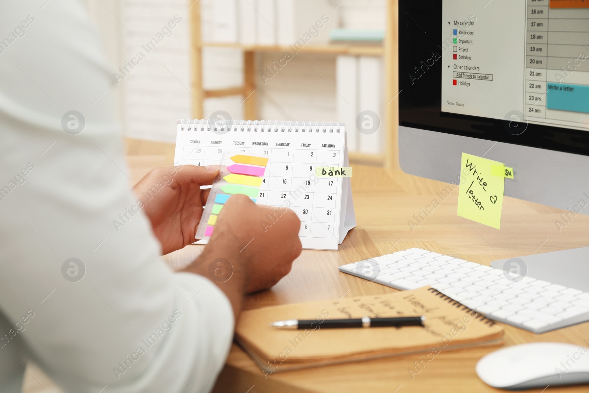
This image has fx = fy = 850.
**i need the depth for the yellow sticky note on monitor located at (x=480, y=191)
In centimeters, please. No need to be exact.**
~99 centimeters.

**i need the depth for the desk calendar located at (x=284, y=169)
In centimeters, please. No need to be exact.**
~104 centimeters.

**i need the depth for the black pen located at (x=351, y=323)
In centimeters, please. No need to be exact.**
~79 centimeters.

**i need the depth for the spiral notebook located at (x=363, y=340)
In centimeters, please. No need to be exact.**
~77 centimeters.

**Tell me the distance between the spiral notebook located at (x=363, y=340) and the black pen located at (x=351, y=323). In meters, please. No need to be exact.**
~0.03 meters.

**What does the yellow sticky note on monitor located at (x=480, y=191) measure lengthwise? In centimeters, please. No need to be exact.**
~8 centimeters.

